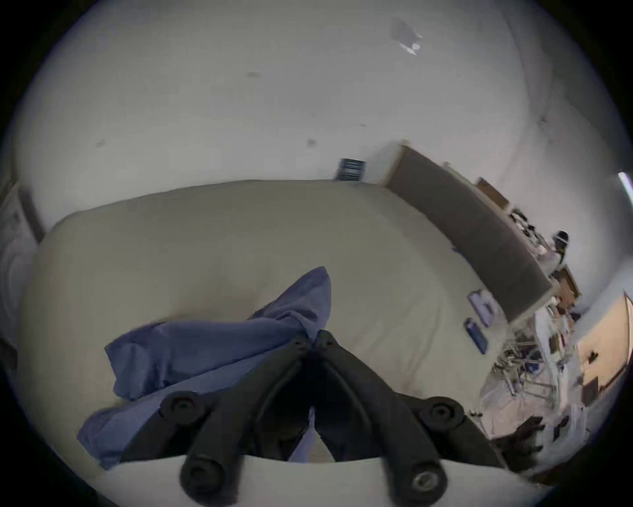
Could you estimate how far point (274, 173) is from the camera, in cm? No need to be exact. Looks like 83 centimetres.
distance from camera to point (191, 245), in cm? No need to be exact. Close to 44 centimetres.
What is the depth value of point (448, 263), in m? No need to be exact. Its depth is about 0.69 metres.
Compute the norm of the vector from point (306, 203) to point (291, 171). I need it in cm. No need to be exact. I'd say 26 centimetres.
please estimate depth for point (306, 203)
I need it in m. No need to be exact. Looks like 0.73 metres.
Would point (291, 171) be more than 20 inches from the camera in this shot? yes
